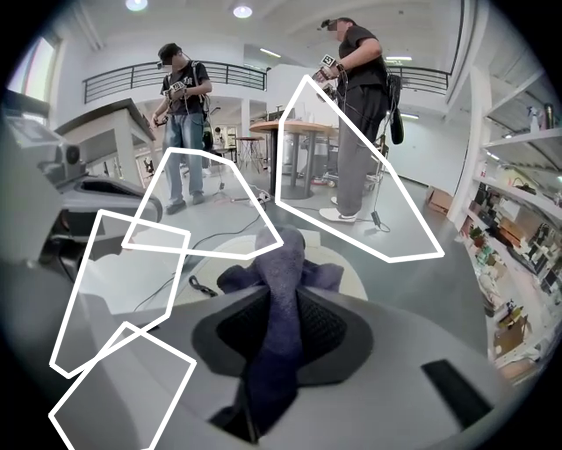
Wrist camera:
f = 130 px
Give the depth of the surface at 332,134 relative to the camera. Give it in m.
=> 1.241 m
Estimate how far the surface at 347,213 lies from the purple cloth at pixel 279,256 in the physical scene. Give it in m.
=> 1.016 m
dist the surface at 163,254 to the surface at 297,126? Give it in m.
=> 1.371 m
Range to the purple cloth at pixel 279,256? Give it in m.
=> 0.106 m
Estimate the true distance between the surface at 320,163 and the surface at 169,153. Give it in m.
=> 1.902 m
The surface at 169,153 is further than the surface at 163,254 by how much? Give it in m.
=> 0.346 m
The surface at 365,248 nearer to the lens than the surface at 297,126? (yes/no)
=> yes
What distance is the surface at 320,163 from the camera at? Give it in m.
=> 1.823 m
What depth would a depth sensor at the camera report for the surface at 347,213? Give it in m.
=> 0.977 m
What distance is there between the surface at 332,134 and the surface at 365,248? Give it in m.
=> 1.209 m
